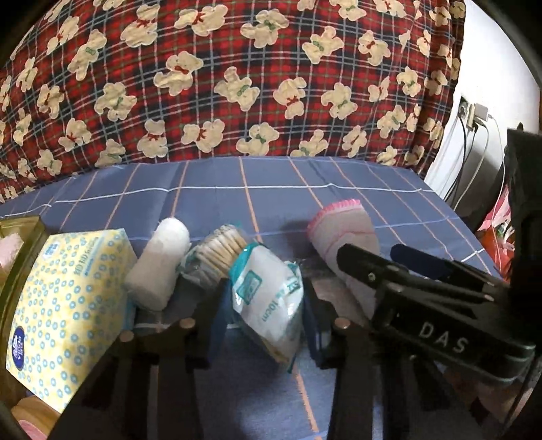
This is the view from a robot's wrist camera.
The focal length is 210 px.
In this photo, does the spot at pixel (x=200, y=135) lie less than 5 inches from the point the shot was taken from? no
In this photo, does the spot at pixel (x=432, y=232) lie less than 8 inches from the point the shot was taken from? no
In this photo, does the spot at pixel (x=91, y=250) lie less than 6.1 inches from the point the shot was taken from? yes
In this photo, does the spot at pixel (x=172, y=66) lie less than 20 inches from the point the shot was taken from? yes
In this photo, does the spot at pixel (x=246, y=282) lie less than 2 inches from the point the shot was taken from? no
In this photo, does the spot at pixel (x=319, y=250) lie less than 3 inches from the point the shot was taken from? no
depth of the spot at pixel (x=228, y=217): Judging by eye, the spot at pixel (x=228, y=217) is 8.7 inches from the camera.
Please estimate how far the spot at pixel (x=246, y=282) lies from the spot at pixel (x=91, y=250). Going straight from the spot at pixel (x=246, y=282) to the spot at pixel (x=91, y=250) covers 4.1 inches.
